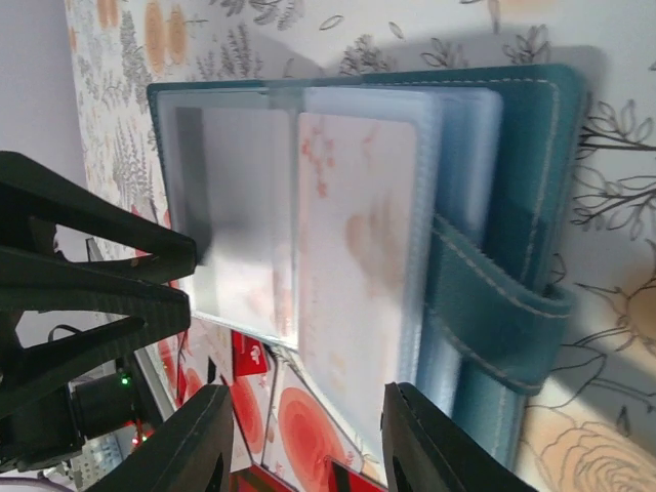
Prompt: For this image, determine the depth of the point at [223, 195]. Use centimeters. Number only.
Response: 16.4

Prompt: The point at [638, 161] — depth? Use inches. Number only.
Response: 3.0

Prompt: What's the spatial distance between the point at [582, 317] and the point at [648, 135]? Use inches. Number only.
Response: 1.4

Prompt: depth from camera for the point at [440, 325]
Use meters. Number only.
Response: 0.097

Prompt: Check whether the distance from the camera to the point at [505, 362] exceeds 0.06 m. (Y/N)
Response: Y.

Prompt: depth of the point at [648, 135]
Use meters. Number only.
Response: 0.074

